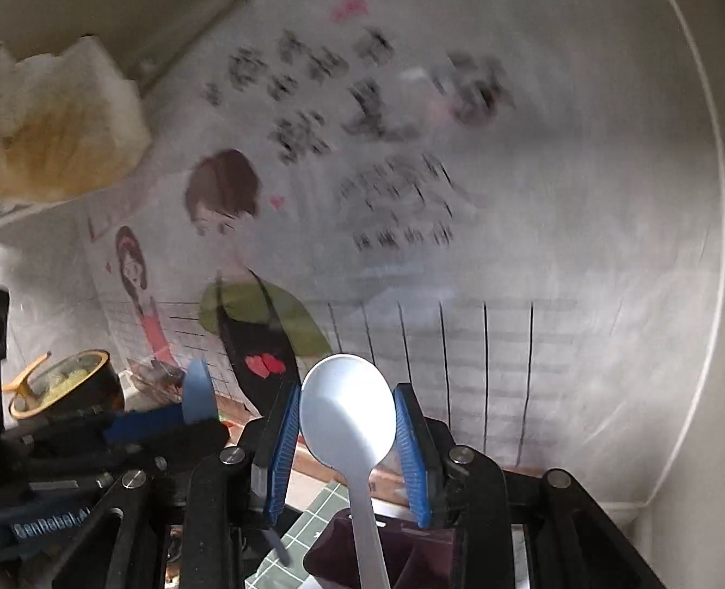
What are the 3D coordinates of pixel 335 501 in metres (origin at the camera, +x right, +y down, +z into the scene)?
(-0.037, 0.303, 0.425)

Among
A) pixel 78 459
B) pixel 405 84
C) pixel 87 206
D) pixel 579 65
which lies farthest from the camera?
pixel 87 206

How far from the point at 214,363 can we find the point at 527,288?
0.509 meters

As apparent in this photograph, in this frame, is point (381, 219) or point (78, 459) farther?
point (381, 219)

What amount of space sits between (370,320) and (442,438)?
252 millimetres

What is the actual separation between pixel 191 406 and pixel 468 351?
9.28 inches

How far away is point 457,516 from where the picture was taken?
6.4cm

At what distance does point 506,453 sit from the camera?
309 millimetres

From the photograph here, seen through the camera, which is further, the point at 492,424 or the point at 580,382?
the point at 492,424

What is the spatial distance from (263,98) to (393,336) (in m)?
0.286

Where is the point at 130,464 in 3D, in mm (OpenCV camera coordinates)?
(-89, 65, 94)

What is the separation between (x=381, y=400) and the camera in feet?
0.372

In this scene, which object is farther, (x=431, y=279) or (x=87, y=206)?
(x=87, y=206)

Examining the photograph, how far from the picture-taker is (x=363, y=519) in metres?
0.084

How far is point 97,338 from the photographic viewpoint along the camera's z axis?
0.890 meters

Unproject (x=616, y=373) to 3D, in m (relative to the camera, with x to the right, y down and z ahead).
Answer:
(0.224, 0.066, 0.225)

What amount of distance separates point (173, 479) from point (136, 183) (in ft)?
2.029

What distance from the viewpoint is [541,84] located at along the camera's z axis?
184 mm

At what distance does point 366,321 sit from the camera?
1.117ft

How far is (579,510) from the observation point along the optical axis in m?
0.053

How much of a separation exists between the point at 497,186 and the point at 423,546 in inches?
13.34

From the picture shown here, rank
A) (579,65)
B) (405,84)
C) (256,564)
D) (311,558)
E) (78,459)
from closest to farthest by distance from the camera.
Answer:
(78,459), (579,65), (405,84), (311,558), (256,564)

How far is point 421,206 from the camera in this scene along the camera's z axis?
0.884 feet
